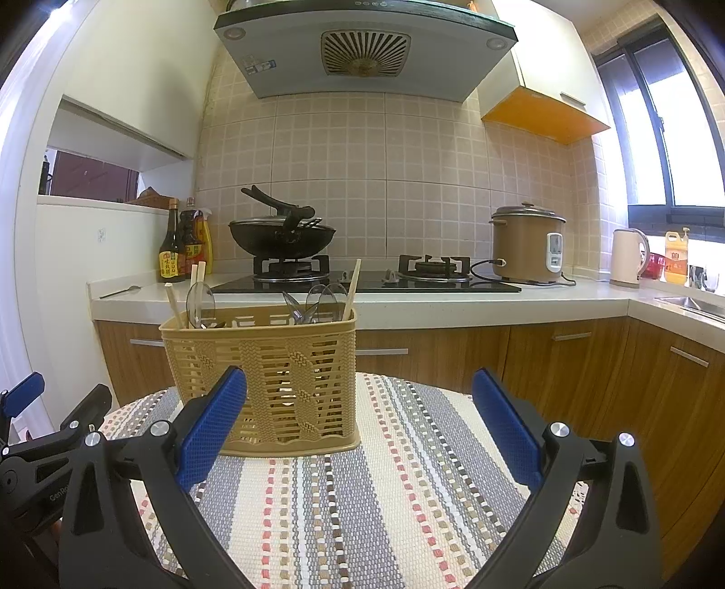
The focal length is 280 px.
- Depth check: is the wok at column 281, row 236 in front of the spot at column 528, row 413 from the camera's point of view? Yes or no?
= no
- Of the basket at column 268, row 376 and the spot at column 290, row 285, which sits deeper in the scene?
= spot at column 290, row 285
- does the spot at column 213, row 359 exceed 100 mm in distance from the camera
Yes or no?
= yes
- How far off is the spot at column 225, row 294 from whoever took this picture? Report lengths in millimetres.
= 546
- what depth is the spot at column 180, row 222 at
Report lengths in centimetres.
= 79.6
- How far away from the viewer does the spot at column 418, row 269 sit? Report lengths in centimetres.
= 77.7
